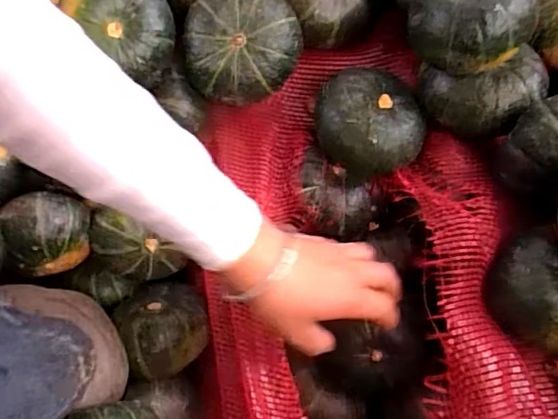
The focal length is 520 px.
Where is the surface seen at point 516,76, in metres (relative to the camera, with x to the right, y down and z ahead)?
(0.186, -0.104, 0.412)

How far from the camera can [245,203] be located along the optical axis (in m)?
0.34

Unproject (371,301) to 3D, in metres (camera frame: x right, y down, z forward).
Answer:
(0.067, 0.067, 0.378)

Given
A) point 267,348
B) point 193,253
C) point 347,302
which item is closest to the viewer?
point 193,253

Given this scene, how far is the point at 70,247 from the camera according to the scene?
0.46 metres

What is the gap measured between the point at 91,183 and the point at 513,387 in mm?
320

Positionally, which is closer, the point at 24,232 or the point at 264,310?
the point at 264,310

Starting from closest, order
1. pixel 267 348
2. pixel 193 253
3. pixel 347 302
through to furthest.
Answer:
pixel 193 253, pixel 347 302, pixel 267 348

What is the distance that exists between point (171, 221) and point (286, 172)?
7.27 inches

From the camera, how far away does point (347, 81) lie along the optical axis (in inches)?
17.45

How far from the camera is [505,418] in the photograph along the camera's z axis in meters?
0.36

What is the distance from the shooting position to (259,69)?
43.8 centimetres

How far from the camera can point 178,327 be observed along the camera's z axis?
44.4cm

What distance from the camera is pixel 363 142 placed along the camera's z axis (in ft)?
1.39

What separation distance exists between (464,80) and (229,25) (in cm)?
19.6

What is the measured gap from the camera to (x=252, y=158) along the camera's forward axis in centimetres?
48.2

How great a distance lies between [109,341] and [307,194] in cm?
20.9

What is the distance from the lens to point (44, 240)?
1.450 feet

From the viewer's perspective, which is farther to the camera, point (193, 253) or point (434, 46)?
point (434, 46)

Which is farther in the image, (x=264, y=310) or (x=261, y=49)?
(x=261, y=49)

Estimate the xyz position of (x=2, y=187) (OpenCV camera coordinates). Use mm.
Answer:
(-240, -19, 450)

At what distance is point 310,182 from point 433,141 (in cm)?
11.3

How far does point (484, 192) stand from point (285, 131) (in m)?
0.18
